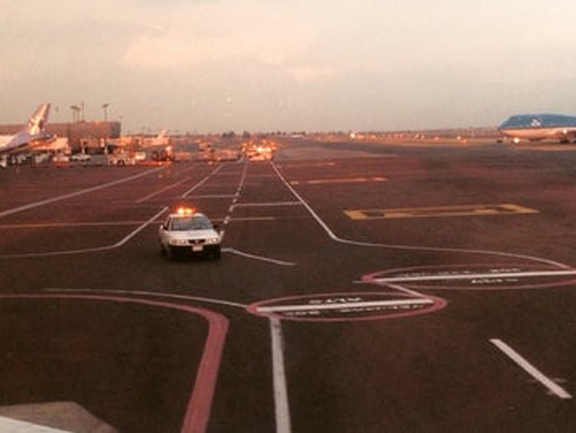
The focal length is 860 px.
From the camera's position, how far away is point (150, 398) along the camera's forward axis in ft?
39.4

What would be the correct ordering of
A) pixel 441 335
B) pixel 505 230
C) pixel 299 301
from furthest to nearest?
pixel 505 230
pixel 299 301
pixel 441 335

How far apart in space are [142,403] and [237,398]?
1321mm

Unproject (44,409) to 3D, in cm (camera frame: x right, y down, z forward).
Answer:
(-329, 261, 1146)

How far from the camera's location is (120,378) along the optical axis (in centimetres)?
1307

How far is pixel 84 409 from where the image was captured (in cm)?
1146

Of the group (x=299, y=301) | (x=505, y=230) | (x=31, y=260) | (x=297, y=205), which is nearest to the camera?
(x=299, y=301)

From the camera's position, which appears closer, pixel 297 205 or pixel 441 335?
pixel 441 335

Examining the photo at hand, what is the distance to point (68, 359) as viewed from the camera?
566 inches

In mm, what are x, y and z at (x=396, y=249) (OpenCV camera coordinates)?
(3514, 1083, 28683)

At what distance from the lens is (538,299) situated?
64.4 ft

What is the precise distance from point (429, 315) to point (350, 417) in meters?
7.25

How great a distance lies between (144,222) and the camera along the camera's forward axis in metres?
40.0

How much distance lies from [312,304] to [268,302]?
99cm

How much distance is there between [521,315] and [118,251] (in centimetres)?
1575

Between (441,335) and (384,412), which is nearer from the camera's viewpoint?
(384,412)

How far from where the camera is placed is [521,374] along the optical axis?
1333 centimetres

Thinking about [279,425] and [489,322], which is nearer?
[279,425]

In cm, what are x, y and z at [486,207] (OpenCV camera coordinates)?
(964, -43, 4316)

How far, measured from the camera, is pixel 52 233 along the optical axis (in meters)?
35.5

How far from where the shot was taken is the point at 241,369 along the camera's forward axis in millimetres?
13680

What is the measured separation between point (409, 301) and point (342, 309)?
1768mm

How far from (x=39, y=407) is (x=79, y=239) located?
22118 mm
